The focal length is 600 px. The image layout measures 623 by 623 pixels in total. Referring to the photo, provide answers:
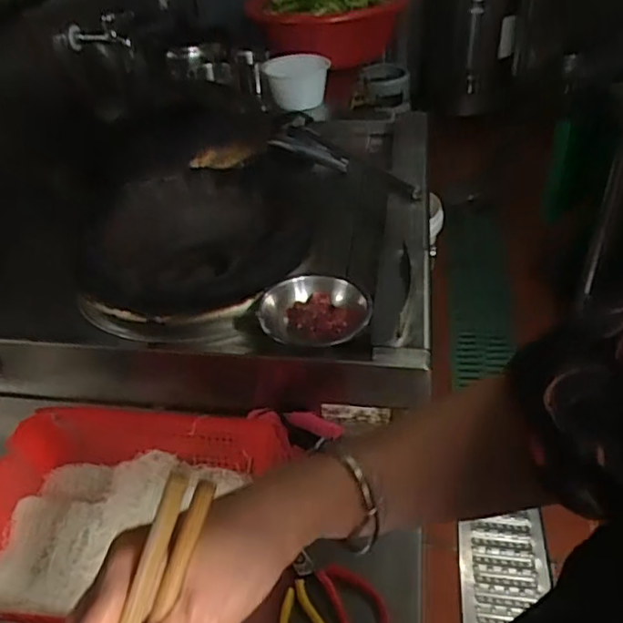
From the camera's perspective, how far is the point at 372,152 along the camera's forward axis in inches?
61.11

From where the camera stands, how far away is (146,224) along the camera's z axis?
119.6cm

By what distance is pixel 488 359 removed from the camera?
2020 millimetres

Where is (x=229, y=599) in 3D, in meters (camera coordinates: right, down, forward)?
(-0.035, 0.124, 0.259)

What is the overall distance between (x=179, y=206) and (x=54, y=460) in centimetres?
58.9

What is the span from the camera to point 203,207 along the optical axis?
48.21 inches

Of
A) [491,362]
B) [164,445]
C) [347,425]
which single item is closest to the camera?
[164,445]

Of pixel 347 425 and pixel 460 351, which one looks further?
pixel 460 351

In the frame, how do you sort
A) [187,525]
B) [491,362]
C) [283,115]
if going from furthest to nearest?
[491,362] > [283,115] > [187,525]

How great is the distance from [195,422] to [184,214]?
1.930 feet

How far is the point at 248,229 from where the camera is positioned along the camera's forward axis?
1301 millimetres

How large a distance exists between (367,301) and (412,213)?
29.2 centimetres

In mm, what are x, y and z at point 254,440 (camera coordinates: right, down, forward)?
(-71, 162, 756)

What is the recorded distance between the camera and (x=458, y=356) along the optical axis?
203.4cm

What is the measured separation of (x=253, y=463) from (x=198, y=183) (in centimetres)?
65.3

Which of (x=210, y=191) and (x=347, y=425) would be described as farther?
(x=210, y=191)

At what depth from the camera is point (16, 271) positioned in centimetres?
92.6

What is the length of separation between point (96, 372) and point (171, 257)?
0.372m

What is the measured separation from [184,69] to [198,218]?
711mm

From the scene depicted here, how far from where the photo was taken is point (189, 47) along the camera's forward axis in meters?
1.660

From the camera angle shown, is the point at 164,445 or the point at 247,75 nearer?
the point at 164,445

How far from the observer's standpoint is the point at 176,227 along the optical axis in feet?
4.005

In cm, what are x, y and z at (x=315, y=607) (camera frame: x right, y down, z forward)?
(0.4, 31.0, 63.0)
